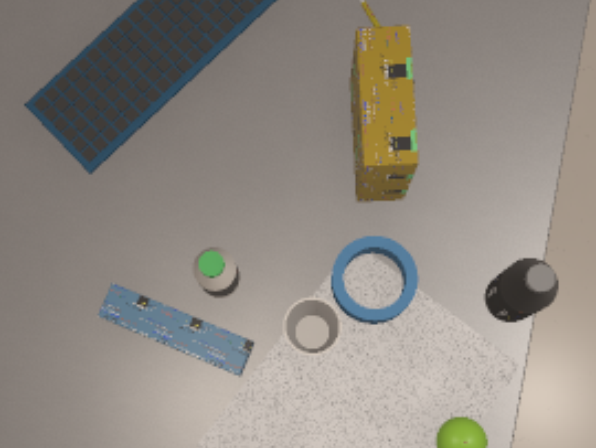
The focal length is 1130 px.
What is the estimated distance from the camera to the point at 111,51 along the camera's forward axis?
1.49m

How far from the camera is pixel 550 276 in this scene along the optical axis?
1.25 m

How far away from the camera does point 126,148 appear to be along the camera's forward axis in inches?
58.25

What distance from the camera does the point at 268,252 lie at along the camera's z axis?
145.4cm

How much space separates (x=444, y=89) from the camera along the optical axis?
1.49 meters

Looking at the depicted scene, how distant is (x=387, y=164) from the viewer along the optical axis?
126.2cm

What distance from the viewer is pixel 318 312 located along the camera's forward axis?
1410mm

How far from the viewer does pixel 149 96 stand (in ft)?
4.84

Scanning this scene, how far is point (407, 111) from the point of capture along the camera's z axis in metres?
1.27
